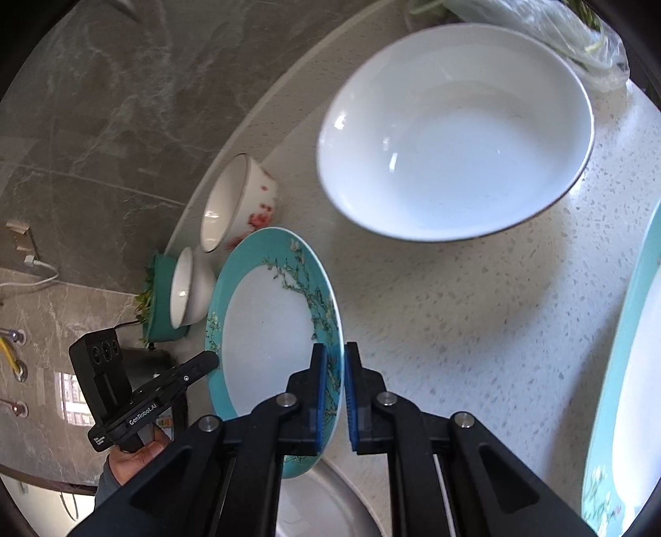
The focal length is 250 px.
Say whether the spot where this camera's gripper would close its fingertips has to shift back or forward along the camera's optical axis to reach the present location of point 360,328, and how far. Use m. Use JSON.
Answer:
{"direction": "forward", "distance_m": 0.051}

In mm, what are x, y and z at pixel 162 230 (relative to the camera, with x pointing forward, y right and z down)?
(425, -344, -111)

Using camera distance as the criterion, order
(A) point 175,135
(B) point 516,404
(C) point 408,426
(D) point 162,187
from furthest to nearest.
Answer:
(D) point 162,187, (A) point 175,135, (B) point 516,404, (C) point 408,426

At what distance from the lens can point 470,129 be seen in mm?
139

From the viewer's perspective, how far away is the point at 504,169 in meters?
0.123

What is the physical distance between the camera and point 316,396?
82 mm

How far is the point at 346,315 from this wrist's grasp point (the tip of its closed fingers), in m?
0.063

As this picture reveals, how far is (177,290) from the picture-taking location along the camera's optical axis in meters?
0.358

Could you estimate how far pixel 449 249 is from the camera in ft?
0.471

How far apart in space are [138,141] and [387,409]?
0.414 metres

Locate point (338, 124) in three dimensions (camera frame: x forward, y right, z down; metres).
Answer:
(0.151, 0.005, -0.112)

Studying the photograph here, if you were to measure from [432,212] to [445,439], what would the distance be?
0.135m

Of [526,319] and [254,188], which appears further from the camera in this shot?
[254,188]

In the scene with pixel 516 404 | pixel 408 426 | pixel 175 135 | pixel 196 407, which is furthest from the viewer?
pixel 196 407

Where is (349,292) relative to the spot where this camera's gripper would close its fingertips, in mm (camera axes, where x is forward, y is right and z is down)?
(63, 13, -31)

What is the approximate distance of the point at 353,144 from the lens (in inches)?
6.05

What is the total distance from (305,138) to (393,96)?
153mm

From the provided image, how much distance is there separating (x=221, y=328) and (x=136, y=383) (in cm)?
35.7

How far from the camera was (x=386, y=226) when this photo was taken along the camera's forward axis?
0.111 meters

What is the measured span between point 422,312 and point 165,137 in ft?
1.243

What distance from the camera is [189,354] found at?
43.3 cm

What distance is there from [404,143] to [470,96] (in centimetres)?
7.5

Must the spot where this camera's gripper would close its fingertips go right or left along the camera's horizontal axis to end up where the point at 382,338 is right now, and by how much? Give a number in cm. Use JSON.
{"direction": "right", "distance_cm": 3.4}

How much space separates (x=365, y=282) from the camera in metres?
0.184

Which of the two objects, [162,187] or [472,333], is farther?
[162,187]

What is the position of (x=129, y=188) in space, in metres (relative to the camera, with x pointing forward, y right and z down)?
(0.303, -0.341, -0.162)
